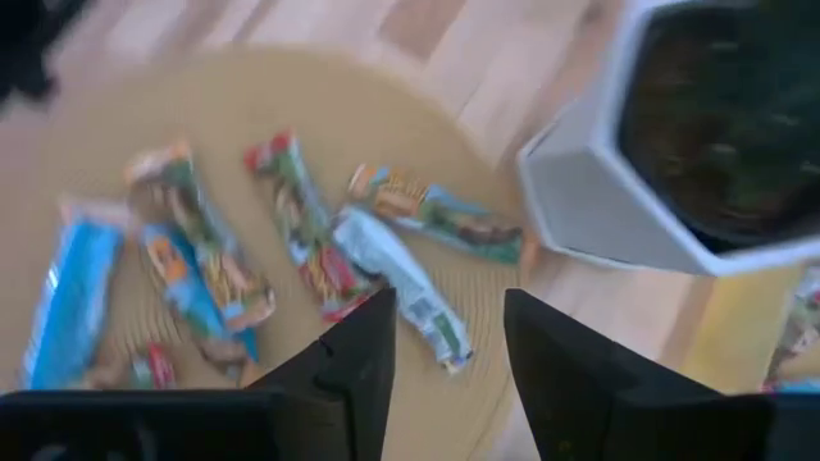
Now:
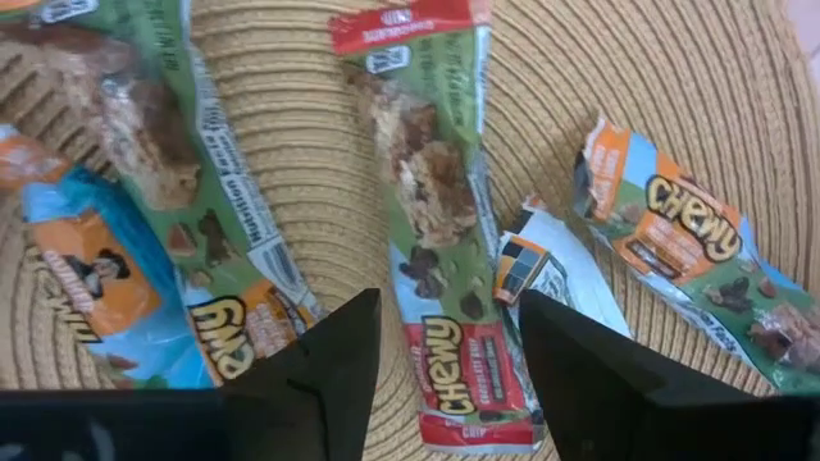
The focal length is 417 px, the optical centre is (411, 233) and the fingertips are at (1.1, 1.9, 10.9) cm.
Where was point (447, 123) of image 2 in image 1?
[289, 177]
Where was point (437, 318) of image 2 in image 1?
[309, 255]
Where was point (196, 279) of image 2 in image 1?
[201, 248]
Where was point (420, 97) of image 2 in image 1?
[277, 171]
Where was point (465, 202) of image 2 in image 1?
[301, 203]
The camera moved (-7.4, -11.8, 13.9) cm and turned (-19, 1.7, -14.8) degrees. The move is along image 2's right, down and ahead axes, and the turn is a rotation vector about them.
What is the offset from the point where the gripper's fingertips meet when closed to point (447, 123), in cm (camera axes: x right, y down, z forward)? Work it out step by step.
Same point in image 1: (289, 177)
Lens distortion: small
Corrected for the turn = (289, 177) rotated by (19, -1.7, 14.8) degrees = (300, -13)
Parallax in x = 300 - 447 = -147 px
Pixels from centre = 300 - 411 = -111 px
Depth = (focal length * move right - pixels from centre * move ahead) / parallax = (417 * (-7.4) - (-111) * 13.9) / (-147) = (-3085.8 - (-1542.9)) / (-147) = -1542.9 / (-147) = 10.5 cm
Right of the camera = (x - centre x) * depth / focal length = (447 - 411) * 10.5 / 417 = 0.9 cm
Down from the camera = (y - centre y) * depth / focal length = (123 - 233) * 10.5 / 417 = -2.8 cm
From the fingertips = (right, down, depth) - fingertips = (0.9, -2.8, 10.5) - (1.1, 1.9, 10.9) = (-0.2, -4.7, -0.4) cm
Between the fingers? no
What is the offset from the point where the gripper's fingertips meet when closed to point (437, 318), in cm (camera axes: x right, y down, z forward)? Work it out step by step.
Same point in image 1: (309, 255)
Lens distortion: small
Corrected for the turn = (309, 255) rotated by (19, -1.7, 14.8) degrees = (307, 84)
Parallax in y = 84 - 318 = -234 px
Pixels from centre = 84 - 233 = -149 px
Depth = (focal length * move down - pixels from centre * move ahead) / parallax = (417 * (-11.8) - (-149) * 13.9) / (-234) = (-4920.6 - (-2071.1)) / (-234) = -2849.5 / (-234) = 12.2 cm
Right of the camera = (x - centre x) * depth / focal length = (437 - 411) * 12.2 / 417 = 0.8 cm
Down from the camera = (y - centre y) * depth / focal length = (318 - 233) * 12.2 / 417 = 2.5 cm
From the fingertips = (right, down, depth) - fingertips = (0.8, 2.5, 12.2) - (1.1, 1.9, 10.9) = (-0.3, 0.6, 1.3) cm
Between the fingers? maybe
